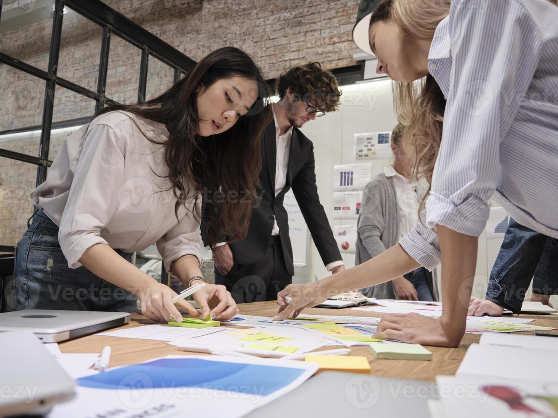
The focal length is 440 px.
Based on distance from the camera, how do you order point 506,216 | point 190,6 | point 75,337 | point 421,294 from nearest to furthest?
1. point 75,337
2. point 421,294
3. point 506,216
4. point 190,6

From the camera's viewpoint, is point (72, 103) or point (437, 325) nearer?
point (437, 325)

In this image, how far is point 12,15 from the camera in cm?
256

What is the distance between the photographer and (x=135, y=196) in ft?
3.96

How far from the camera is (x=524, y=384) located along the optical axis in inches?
14.9

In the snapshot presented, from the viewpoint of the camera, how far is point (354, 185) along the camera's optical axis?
4.26m

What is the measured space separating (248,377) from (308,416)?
4.9 inches

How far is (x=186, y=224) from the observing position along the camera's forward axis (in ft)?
4.74

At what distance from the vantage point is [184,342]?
0.72 meters

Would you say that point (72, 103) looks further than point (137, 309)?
Yes

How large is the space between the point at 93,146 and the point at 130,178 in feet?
0.42

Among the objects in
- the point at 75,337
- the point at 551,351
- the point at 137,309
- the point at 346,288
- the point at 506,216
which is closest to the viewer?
the point at 551,351

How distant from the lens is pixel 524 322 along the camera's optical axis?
125 centimetres

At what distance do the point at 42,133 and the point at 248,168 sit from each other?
5.94 feet

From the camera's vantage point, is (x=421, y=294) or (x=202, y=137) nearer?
(x=202, y=137)

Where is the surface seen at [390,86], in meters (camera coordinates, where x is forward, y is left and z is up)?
(4.10, -1.03, 1.13)

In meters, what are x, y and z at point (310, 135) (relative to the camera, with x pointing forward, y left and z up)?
(4.48, -0.32, 0.74)

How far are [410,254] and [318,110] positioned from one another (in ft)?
4.89

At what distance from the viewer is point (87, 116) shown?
10.2ft

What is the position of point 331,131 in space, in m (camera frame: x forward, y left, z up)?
(4.41, -0.53, 0.77)

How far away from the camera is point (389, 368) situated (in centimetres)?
58

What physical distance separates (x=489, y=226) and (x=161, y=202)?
3.28 meters

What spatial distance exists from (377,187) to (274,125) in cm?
84
